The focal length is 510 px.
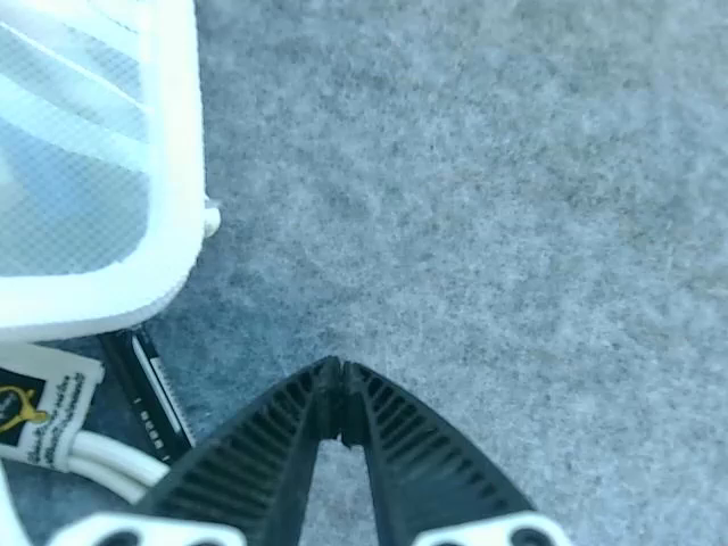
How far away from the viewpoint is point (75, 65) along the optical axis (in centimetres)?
13.9

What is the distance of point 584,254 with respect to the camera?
0.485 ft

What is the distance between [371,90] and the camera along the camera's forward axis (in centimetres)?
14.8

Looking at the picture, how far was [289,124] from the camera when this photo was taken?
0.474 ft

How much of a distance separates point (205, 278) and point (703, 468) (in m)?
0.146

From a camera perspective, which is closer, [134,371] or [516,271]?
[134,371]

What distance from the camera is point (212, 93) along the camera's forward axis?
0.143 metres

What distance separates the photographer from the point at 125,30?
142 mm

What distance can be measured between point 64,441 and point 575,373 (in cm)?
13.0

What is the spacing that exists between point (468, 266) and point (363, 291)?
0.030 meters

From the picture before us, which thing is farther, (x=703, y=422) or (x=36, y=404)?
(x=703, y=422)

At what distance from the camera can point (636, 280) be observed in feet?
0.486

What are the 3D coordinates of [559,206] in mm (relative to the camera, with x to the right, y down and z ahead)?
(53, -19, 149)

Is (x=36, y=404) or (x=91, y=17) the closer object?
(x=36, y=404)

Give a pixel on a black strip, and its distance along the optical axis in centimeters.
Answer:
[148,394], 12.4 centimeters

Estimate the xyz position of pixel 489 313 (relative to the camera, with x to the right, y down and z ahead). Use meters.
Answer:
(0.031, 0.011, 0.143)

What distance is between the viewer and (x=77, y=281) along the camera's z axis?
9.7 centimetres

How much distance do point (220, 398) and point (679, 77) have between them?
165 mm
